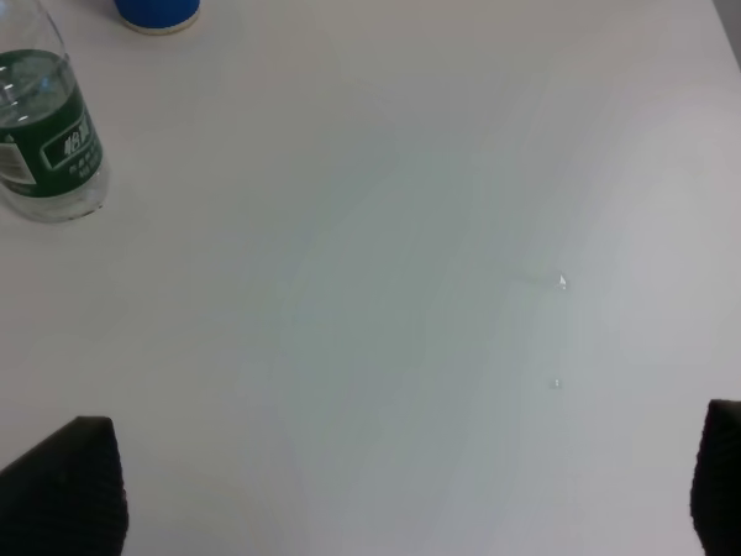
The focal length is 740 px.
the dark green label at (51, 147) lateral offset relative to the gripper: 18.1 centimeters left
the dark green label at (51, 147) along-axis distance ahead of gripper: 29.2 centimeters
